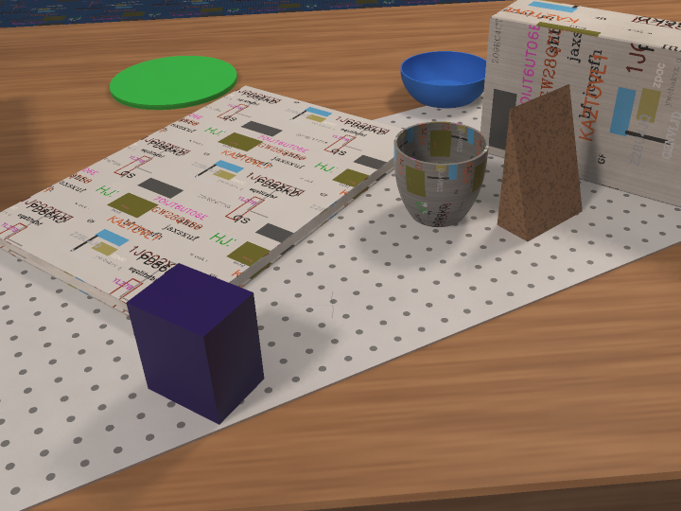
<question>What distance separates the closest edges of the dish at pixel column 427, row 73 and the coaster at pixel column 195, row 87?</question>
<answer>~5 in</answer>
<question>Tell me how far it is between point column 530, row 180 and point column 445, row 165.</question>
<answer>~2 in</answer>
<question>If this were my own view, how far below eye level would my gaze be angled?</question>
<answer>~36 deg</answer>
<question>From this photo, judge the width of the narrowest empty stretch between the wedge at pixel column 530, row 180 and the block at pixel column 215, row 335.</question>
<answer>~7 in</answer>
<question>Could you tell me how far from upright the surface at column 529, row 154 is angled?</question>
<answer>~17 deg</answer>
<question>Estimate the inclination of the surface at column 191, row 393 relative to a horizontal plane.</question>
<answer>~90 deg</answer>
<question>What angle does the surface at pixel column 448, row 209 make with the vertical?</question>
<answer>~16 deg</answer>
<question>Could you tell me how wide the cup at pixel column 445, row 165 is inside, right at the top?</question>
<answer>~2 in</answer>
